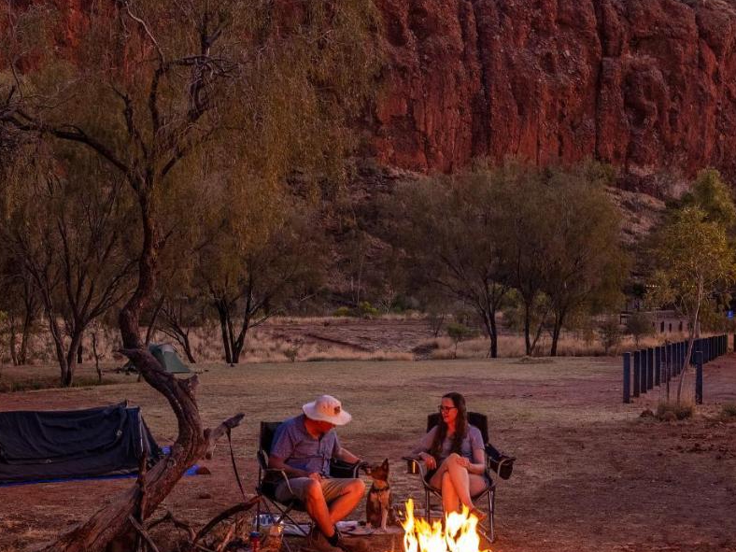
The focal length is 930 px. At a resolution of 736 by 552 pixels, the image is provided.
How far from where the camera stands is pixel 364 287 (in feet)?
188

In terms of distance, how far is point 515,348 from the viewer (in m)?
35.6

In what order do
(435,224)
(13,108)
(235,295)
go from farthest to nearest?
(435,224) → (235,295) → (13,108)

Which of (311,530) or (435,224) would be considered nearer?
(311,530)

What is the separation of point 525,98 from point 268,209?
220ft

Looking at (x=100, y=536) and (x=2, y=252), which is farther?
(x=2, y=252)

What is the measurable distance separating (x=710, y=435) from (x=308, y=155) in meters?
6.58

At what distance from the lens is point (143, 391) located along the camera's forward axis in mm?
20195

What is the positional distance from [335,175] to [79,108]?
11.9 feet

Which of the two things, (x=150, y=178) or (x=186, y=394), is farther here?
(x=150, y=178)

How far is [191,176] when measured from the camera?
12086mm

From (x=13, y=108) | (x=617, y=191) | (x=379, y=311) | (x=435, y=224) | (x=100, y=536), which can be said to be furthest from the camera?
(x=617, y=191)

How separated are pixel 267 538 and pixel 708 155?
80939 mm

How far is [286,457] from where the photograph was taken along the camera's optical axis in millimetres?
7071

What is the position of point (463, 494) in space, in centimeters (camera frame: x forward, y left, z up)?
(675, -68, -157)

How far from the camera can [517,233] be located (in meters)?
32.6

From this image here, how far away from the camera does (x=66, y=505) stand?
9189mm

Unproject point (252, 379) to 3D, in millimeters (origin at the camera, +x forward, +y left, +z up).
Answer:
(22832, 2839, -2547)

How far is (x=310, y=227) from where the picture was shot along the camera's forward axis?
102 ft

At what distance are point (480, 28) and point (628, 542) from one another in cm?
7559

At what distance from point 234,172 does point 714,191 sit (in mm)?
49825

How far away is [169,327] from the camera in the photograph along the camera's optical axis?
3072 centimetres

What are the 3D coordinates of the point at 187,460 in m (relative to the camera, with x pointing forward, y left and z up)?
(6.98, 1.36, -1.39)
